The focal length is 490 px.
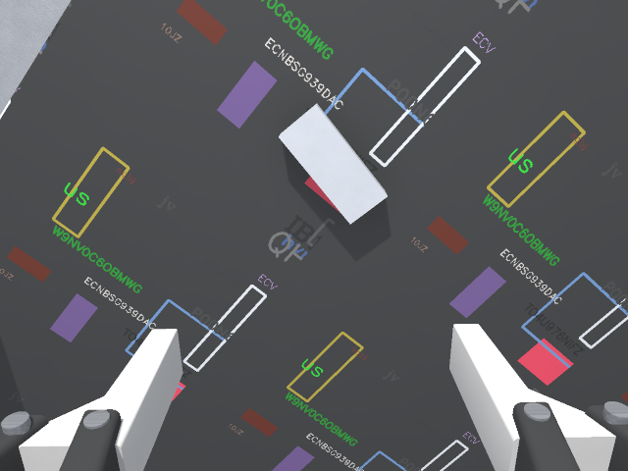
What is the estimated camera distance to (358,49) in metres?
0.360

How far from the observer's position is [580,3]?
1.141ft

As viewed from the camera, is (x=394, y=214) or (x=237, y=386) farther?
(x=237, y=386)

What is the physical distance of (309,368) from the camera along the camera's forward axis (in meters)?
0.452

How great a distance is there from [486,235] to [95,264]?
1.089ft

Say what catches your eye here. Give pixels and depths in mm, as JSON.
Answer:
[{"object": "block", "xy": [333, 164], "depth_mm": 369}]

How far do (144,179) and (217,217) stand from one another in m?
0.065

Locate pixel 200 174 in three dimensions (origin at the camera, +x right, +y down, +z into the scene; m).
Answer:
(-0.091, -0.049, 0.393)

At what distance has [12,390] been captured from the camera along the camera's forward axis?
46.6 centimetres

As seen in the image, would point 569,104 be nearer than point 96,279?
Yes

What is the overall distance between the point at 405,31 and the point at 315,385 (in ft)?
1.025

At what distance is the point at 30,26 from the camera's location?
119.6 centimetres

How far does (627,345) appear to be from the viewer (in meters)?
0.438

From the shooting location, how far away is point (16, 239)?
41.5 centimetres

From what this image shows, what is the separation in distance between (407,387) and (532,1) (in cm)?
33.3

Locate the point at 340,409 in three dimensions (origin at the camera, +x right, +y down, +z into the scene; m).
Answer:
(0.026, 0.166, 0.467)

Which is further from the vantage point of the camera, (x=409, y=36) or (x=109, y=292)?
(x=109, y=292)

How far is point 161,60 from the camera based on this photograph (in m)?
0.365
